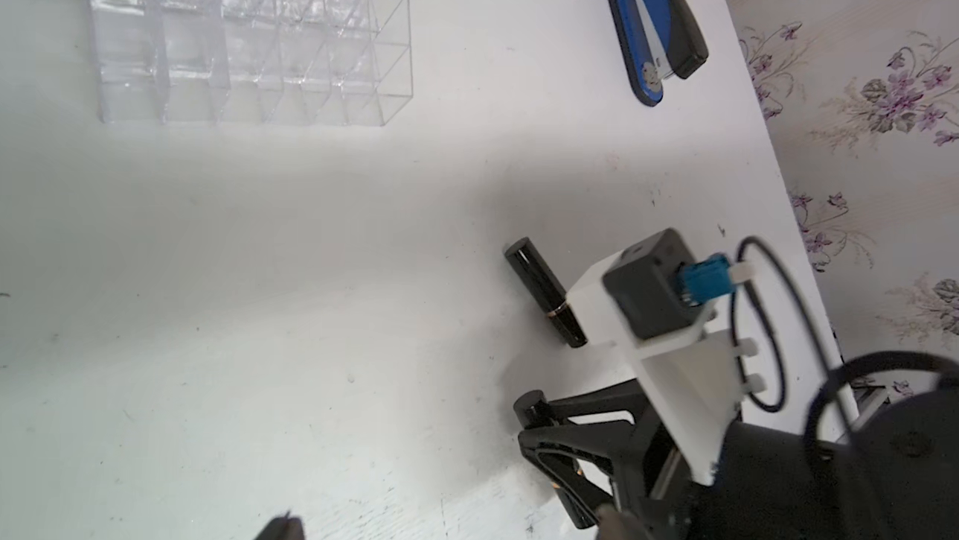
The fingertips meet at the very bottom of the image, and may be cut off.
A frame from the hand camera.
1. What's the spacing between the jaw tips and the organizer @ x=189, y=23?
264 mm
